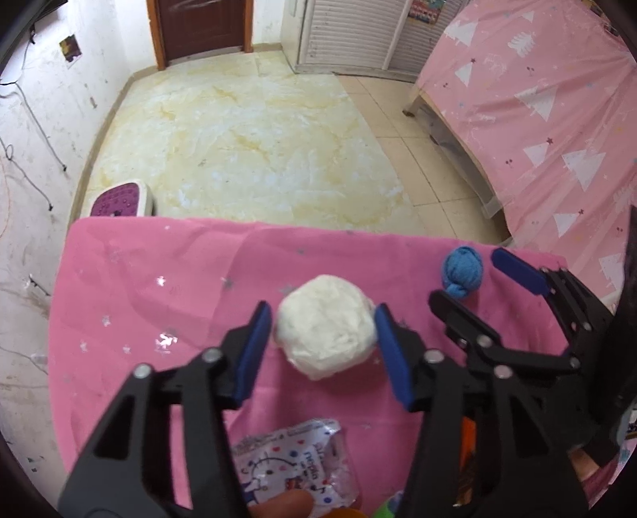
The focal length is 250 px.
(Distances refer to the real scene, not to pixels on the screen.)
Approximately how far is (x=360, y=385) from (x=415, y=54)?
243.0 cm

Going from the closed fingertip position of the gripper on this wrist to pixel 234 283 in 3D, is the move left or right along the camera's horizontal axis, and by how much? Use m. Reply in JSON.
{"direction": "left", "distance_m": 0.055}

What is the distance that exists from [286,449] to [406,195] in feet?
4.143

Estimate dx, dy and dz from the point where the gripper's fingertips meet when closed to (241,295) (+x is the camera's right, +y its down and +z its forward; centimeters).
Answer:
(-5.0, -0.7, 1.4)

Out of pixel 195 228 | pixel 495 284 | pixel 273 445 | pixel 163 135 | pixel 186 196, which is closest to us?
pixel 273 445

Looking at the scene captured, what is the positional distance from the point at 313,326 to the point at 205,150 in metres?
1.320

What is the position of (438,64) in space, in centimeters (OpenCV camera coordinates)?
(71.3, -115.6, 105.8)

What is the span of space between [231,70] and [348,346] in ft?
7.093

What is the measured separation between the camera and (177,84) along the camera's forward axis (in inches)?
52.87

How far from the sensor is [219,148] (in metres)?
1.139

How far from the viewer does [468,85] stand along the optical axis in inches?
37.14

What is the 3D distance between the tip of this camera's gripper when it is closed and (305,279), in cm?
3.2

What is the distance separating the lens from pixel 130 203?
799 millimetres

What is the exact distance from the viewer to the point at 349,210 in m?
1.112

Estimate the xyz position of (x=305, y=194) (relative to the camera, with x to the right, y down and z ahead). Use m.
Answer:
(-0.078, -0.263, 1.108)

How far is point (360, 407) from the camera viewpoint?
0.426 feet

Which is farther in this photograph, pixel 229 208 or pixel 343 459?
pixel 229 208

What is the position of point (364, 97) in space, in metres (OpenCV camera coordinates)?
(0.306, -1.131, 1.525)

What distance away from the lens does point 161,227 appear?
0.492ft

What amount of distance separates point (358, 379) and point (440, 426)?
0.317 feet

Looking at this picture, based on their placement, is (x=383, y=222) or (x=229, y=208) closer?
(x=229, y=208)

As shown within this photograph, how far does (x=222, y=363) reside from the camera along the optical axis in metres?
0.073

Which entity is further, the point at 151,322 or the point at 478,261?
the point at 478,261

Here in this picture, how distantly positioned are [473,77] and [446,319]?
1460 millimetres

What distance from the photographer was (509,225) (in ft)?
3.122

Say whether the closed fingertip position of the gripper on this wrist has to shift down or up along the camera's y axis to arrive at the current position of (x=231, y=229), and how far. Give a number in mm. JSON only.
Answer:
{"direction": "up", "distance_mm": 50}

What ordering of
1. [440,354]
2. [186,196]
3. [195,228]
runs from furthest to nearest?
[186,196] → [195,228] → [440,354]
